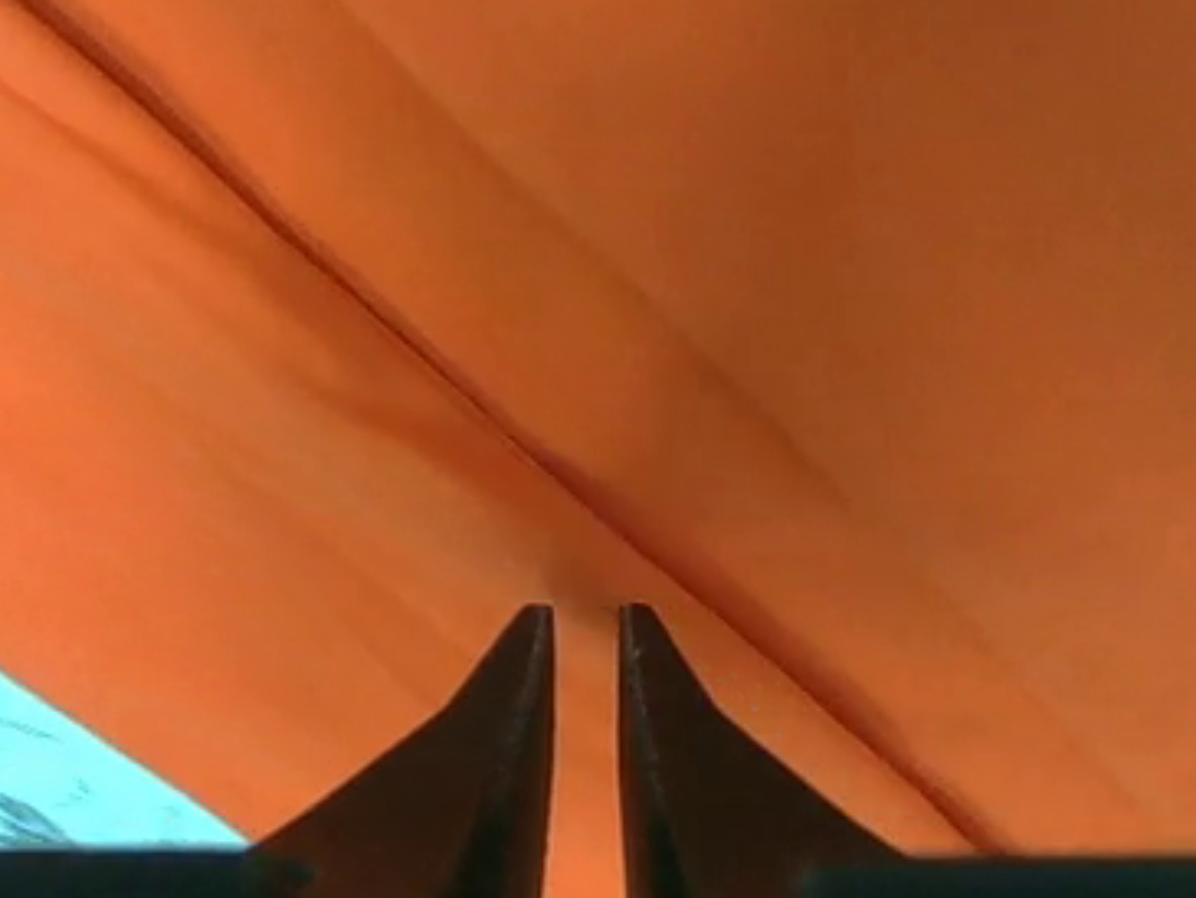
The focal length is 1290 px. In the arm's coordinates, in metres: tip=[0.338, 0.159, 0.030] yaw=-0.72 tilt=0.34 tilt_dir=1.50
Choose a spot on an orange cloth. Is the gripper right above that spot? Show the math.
Orange cloth: at (955, 185)
Where the gripper would land: (614, 531)
Offset right in the picture ~ 0.035 m
Offset up in the picture ~ 0.049 m
Picture right, in the arm's axes = (cos(yaw), sin(yaw)) = (cos(-0.72), sin(-0.72)) = (0.752, -0.659)
Picture up, in the arm's axes = (-sin(yaw), cos(yaw)) = (0.659, 0.752)
Move = offset right * picture right + offset up * picture up = 0.035 * (0.752, -0.659) + 0.049 * (0.659, 0.752) = (0.059, 0.014) m
Goal = tip + move = (0.338, 0.159) + (0.059, 0.014) = (0.397, 0.173) m
Length of the move = sqrt(0.059**2 + 0.014**2) = 0.061 m
Lined up (within 0.02 m)? 0.061 >= 0.02, so no
